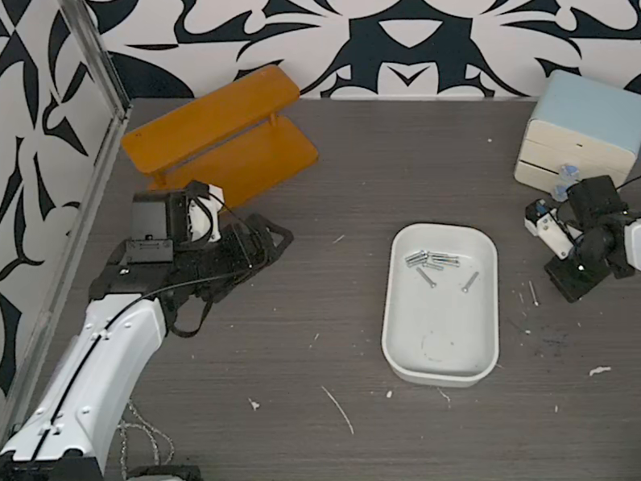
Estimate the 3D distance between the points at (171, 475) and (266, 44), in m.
0.75
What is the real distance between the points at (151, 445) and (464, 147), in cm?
70.0
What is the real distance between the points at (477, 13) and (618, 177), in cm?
38.7
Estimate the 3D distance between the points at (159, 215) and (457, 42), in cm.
70.0
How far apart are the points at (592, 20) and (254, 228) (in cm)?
74.5
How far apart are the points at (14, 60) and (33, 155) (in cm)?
15.2
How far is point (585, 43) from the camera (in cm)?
116.8
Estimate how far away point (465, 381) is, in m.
0.82
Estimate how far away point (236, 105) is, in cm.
102.0
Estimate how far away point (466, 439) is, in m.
0.83
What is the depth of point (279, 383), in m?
0.87
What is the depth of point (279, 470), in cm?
80.1
